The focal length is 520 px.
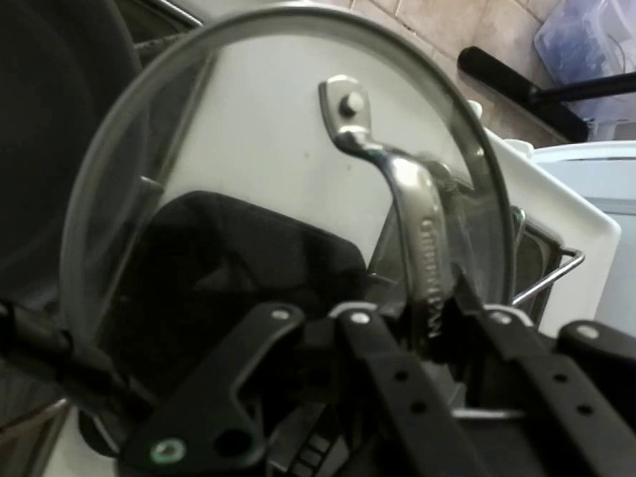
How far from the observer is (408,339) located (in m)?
0.119

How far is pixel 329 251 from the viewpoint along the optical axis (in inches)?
15.02

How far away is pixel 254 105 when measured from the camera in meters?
0.350

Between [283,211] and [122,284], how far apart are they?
0.117 m

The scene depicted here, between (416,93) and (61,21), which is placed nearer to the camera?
(416,93)

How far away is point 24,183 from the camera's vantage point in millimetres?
289

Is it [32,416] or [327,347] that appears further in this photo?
[32,416]

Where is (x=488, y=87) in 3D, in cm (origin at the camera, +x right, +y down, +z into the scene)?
(53.4, -47.3, 162.6)

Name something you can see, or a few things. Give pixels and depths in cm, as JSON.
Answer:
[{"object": "pot holder", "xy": [226, 256], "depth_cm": 34.1}]

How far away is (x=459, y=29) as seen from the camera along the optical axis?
1.560 m

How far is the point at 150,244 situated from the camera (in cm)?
31.8

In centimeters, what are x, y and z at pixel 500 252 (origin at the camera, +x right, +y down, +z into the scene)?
(7.1, 0.5, 20.3)

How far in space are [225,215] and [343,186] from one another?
0.096 m

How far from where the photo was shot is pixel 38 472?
310mm

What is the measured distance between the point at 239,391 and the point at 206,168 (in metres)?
0.257

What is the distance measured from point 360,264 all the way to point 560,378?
30.1 centimetres

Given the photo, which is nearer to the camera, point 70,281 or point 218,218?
point 70,281

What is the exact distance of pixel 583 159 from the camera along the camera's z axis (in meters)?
0.711
